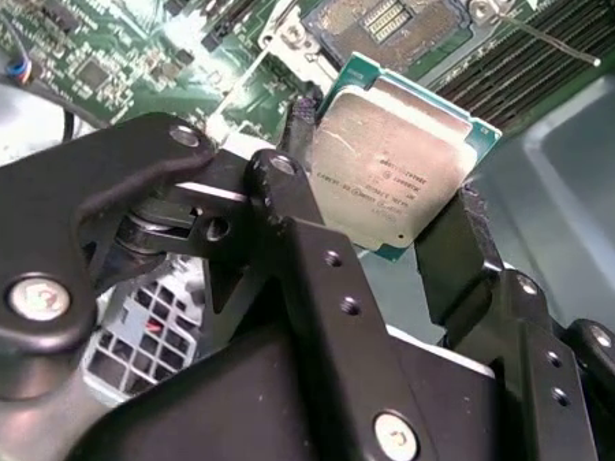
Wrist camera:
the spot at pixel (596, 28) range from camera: 235 millimeters.
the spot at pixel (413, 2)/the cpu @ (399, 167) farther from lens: The spot at pixel (413, 2).
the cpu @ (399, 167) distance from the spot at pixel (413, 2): 123 millimeters.
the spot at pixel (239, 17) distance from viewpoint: 237 millimeters.
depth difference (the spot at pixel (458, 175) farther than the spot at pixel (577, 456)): 71 millimeters.
